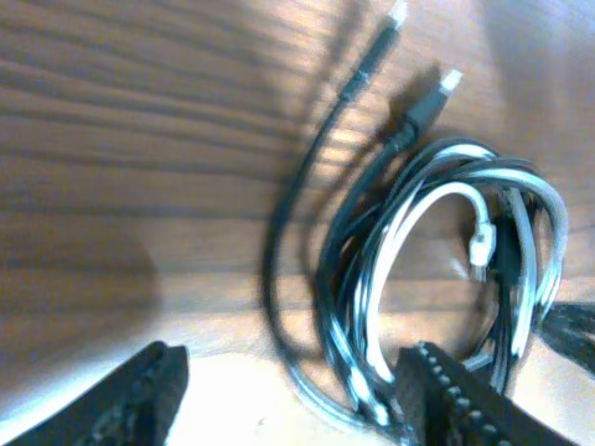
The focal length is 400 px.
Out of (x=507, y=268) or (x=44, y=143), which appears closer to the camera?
(x=44, y=143)

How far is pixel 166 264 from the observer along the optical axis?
10.6 cm

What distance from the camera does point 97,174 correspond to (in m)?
0.094

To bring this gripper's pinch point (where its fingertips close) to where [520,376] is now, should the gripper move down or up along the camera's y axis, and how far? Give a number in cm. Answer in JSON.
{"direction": "down", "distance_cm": 5.5}

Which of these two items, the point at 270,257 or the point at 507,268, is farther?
the point at 507,268

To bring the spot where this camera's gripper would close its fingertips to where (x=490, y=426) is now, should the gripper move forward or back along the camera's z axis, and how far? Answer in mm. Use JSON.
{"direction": "back", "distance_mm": 32}

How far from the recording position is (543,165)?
0.724 feet

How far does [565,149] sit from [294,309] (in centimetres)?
20.1

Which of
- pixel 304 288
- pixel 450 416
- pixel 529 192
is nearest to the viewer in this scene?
pixel 450 416

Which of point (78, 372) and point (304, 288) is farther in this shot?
point (304, 288)

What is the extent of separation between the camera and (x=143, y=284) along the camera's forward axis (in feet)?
0.337

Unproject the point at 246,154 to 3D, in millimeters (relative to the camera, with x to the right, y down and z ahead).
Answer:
(-15, -20, 116)

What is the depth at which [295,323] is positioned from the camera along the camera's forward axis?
13.3 centimetres

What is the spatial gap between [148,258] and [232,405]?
0.177 feet

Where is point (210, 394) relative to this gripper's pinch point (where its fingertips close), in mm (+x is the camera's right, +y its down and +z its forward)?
(-24, 17, 22)

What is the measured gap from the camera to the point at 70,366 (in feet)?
0.311

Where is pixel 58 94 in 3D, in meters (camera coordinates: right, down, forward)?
(-0.053, -0.028, 0.087)

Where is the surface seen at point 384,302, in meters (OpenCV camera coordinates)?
(0.034, 0.031, 0.157)

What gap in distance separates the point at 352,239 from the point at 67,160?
9.1 centimetres

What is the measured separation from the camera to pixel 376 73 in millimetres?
141

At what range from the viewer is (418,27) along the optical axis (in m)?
0.151

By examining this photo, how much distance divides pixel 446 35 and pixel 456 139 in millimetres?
42

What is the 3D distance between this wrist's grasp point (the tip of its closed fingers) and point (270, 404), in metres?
0.044

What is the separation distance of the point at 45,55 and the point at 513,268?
0.626 ft

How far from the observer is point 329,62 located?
129mm

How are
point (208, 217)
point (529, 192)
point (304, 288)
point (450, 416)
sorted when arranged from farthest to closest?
point (529, 192), point (304, 288), point (208, 217), point (450, 416)
